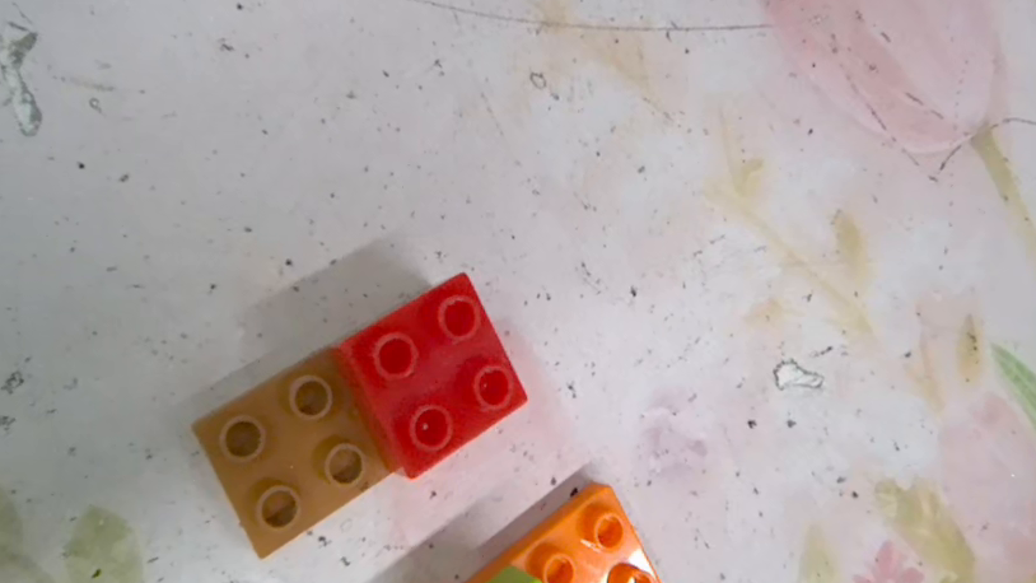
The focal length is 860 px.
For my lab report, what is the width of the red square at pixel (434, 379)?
3.3 cm
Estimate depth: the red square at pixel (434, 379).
18.9 cm
